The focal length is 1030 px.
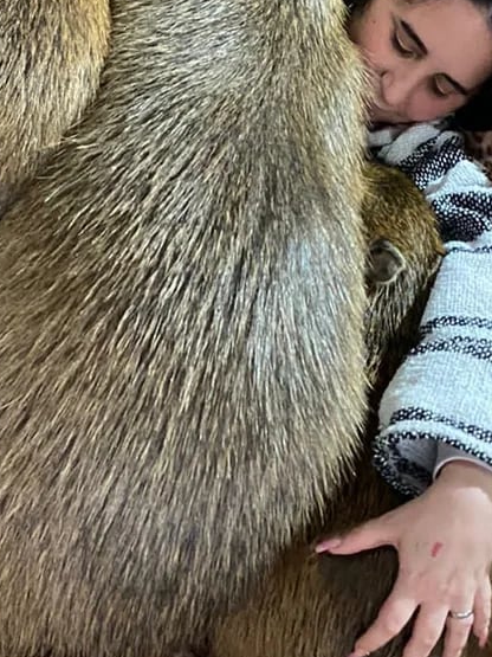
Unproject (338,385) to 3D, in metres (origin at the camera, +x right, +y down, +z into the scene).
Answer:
(0.10, 0.06, 1.11)

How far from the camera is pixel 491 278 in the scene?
1284 millimetres

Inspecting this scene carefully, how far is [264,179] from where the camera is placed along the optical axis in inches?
42.6

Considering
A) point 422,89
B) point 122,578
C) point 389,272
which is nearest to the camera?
point 122,578

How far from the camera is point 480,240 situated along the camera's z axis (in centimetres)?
136

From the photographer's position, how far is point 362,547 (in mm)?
1099

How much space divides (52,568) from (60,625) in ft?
0.23

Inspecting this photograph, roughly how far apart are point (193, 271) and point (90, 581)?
0.33 m

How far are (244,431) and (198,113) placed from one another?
34 cm

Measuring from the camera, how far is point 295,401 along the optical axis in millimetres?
1063

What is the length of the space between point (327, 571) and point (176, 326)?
0.32 m

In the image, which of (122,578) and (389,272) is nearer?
(122,578)

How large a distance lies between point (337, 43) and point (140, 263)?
0.40 meters

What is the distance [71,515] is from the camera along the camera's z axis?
1.00 meters

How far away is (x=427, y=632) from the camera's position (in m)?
1.07

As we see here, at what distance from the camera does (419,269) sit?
51.8 inches

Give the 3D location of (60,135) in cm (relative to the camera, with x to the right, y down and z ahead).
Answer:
(-20, -20, 112)

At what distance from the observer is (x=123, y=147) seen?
109 cm

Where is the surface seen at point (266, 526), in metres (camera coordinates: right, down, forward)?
(0.02, 0.21, 1.06)

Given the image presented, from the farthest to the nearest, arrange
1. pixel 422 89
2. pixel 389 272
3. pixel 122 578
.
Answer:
pixel 422 89 > pixel 389 272 > pixel 122 578

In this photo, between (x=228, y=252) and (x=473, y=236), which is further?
(x=473, y=236)

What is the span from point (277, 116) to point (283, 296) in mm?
202

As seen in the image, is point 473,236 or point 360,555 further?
point 473,236
